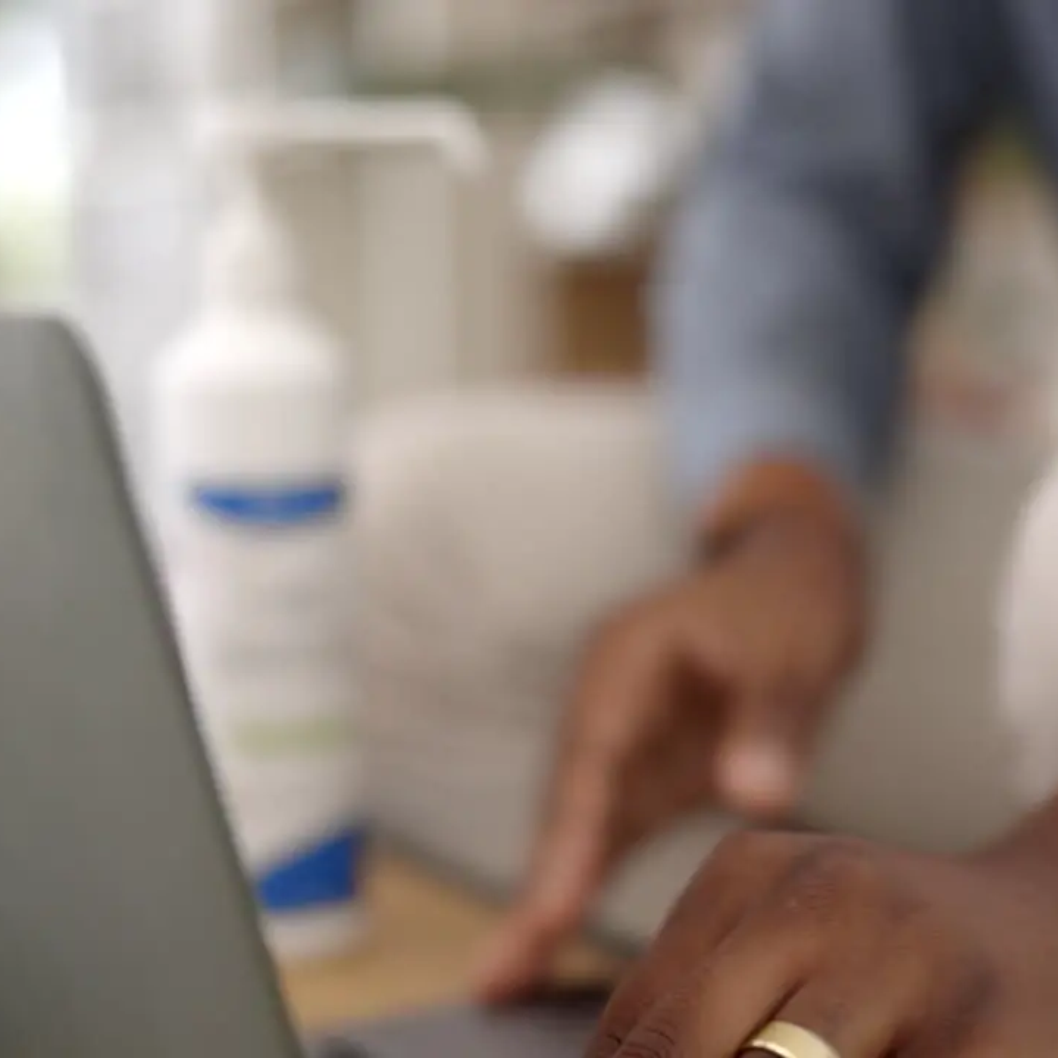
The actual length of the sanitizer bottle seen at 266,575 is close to 240 mm.
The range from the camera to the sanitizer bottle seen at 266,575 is 857 mm.
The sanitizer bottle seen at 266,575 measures 53 mm across.
